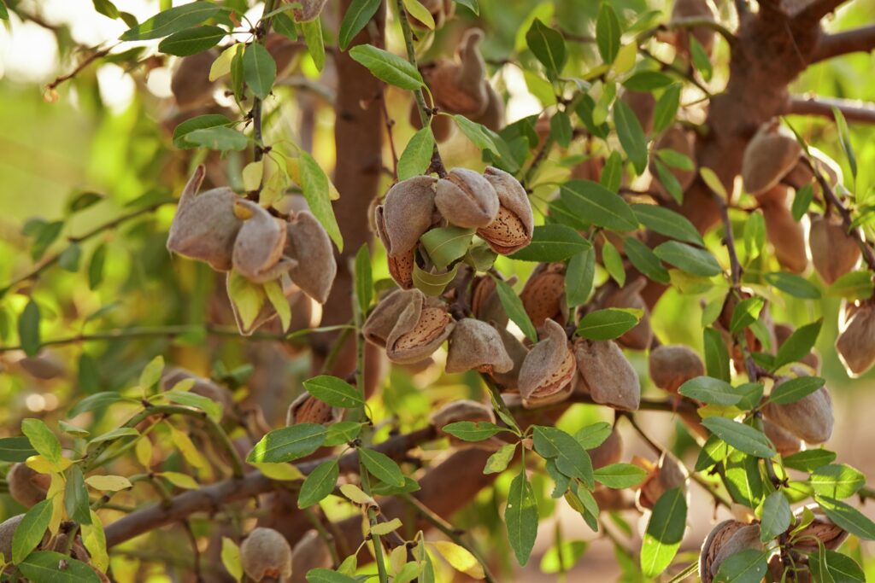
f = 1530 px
<question>At what distance from the camera does the brown dried husk at (205, 224) appear? Tell me briefly.</question>
<answer>0.625 meters, roughly.</answer>
<question>depth from camera for the green leaf at (320, 196)
Answer in a sentence.</question>
<answer>I'd estimate 0.642 meters.</answer>
<question>Seen from the camera, which is farther off, the cluster of almonds at (253, 243) or pixel (760, 79)? Tell me briefly.</question>
<answer>Pixel (760, 79), by depth.</answer>
<question>camera to the yellowing leaf at (96, 543) distance pls
Tell me briefly.</question>
<answer>Roughly 0.687 meters.</answer>
